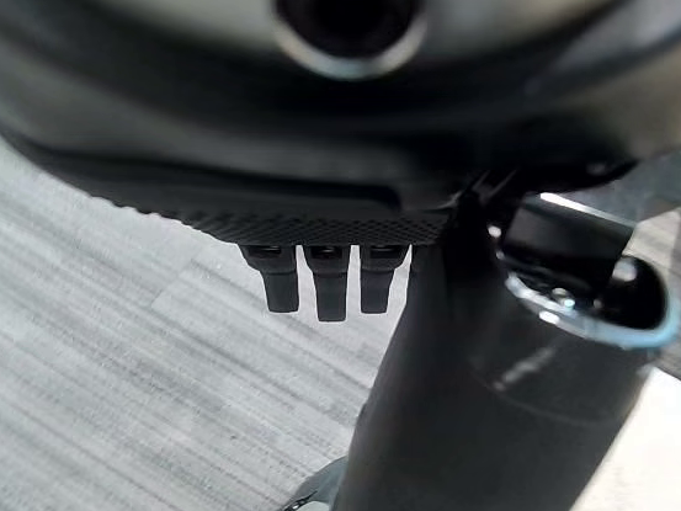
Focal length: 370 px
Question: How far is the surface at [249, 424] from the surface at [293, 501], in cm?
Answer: 12.1 centimeters

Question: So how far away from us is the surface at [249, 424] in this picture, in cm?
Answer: 53.3 centimeters

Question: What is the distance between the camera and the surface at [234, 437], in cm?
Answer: 52.4 centimeters

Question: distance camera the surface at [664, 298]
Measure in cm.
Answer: 5.6 centimeters

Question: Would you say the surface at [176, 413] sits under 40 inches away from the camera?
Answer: yes

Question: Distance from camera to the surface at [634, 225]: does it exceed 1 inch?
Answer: yes

